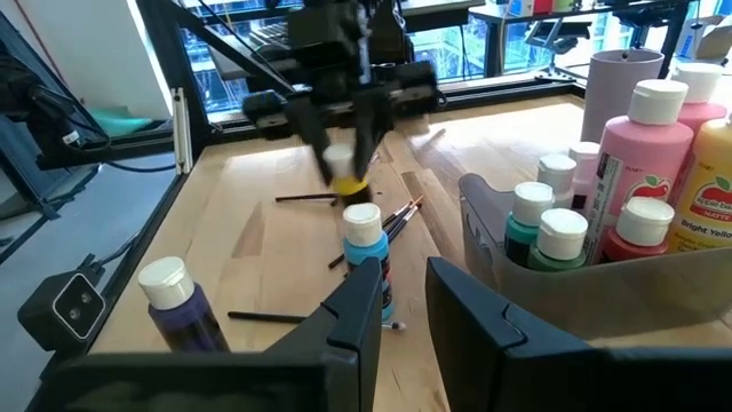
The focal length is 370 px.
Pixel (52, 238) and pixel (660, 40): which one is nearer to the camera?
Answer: pixel (52, 238)
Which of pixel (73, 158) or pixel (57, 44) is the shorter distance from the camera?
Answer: pixel (73, 158)
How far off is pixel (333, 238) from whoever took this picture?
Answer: 16.1 inches
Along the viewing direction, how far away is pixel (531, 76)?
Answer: 32.2 inches
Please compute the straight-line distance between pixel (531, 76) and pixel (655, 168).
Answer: 25.7 inches
